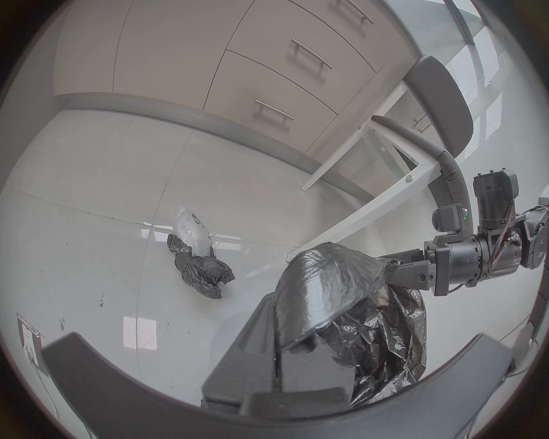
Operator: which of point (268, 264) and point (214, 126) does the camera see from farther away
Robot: point (214, 126)
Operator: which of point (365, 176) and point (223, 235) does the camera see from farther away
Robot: point (365, 176)
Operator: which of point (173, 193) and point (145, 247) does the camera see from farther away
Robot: point (173, 193)
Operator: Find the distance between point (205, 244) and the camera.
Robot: 284mm
